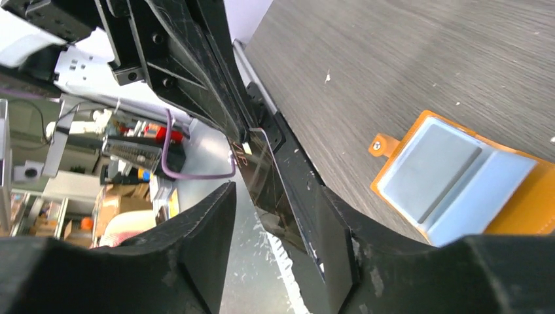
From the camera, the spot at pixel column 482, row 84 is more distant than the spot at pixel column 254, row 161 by nine centimetres.
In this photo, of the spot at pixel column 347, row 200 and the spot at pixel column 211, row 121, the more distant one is the spot at pixel column 347, row 200.
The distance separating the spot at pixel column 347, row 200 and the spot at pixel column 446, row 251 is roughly thirty-two centimetres.
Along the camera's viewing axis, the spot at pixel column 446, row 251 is four centimetres out.
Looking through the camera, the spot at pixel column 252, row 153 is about seventeen centimetres away.
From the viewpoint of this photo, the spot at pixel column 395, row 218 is thirty centimetres away.
